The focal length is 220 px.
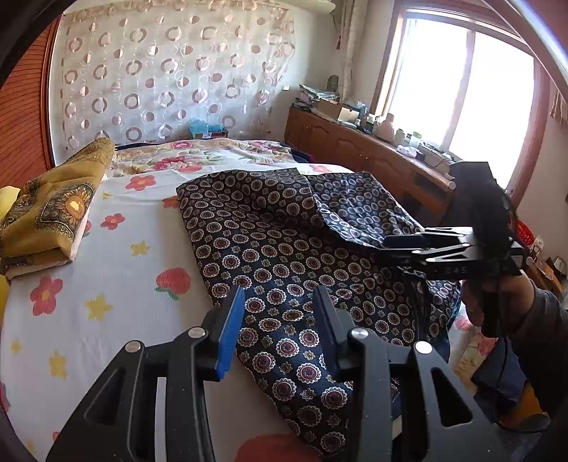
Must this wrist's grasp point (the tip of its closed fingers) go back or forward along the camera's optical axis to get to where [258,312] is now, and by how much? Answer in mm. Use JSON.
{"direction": "forward", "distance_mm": 29}

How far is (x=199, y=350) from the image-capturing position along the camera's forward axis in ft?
0.232

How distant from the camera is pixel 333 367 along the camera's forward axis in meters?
0.069

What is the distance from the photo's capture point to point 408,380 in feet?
0.188

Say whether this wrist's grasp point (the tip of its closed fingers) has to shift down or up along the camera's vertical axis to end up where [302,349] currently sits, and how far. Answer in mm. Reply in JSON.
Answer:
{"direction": "down", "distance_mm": 42}

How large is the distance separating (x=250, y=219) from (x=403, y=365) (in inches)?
8.25

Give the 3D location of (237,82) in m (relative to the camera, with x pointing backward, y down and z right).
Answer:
(-1.567, -1.392, -0.362)

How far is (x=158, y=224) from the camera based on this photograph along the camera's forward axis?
23.4 cm

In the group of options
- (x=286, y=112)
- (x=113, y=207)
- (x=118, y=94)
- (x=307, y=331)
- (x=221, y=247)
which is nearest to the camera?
(x=307, y=331)

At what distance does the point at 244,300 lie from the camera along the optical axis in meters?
0.113

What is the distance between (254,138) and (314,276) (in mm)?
2092

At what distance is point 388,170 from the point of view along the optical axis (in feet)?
4.042

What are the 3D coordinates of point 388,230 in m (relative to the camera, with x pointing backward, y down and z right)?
(-0.291, -0.011, 0.162)

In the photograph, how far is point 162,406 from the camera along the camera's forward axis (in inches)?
3.69

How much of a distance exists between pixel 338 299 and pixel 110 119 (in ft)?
6.849

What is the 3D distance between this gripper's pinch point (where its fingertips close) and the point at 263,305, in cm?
4.0

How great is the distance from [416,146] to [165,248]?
5.651 ft

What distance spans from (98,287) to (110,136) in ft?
6.459

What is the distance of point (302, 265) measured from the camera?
0.210 metres

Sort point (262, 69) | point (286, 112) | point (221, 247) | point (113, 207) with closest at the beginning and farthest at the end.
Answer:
point (221, 247) → point (113, 207) → point (262, 69) → point (286, 112)

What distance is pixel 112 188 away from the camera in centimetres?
27.1

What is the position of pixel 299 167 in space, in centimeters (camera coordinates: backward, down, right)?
(-45.0, -15.1, 4.6)

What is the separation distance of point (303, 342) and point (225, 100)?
205.7 cm

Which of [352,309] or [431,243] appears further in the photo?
[431,243]

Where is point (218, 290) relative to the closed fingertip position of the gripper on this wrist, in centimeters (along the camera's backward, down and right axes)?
(-4.2, 0.8, -4.9)

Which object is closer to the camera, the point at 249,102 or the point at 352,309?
the point at 352,309
